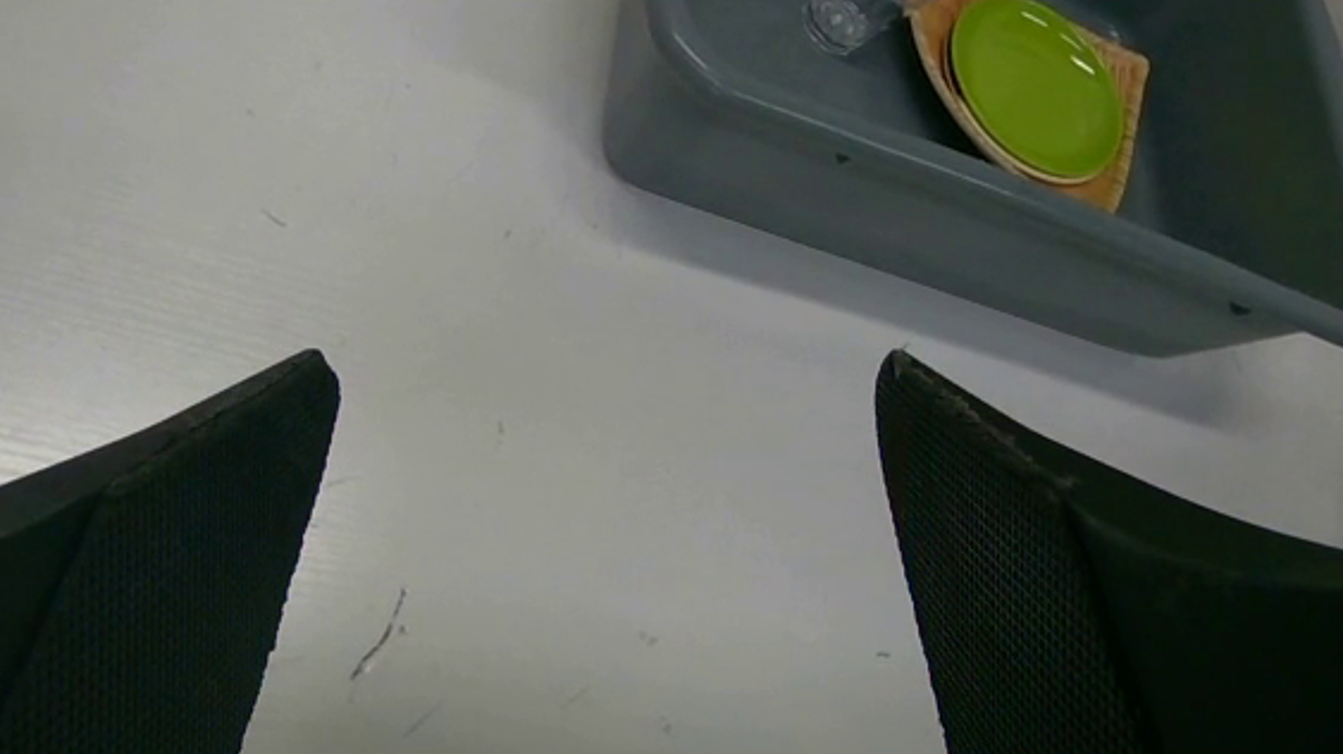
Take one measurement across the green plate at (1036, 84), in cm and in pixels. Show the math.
Actual size ≈ 15.0 cm
Edges: (971, 4), (1101, 171)
Apparent size = √((1101 − 971)² + (171 − 4)²) = 212 px
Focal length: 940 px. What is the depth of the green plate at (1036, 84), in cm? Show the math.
Depth = focal length × actual size / apparent size = 940 × 15.0 / 212 = 66.5 cm
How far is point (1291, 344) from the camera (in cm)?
73.6
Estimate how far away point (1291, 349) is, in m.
0.734
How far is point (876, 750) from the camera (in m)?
0.466
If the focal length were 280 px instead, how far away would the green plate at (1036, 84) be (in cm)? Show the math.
Depth = focal length × actual size / apparent size = 280 × 15.0 / 212 = 19.8 cm
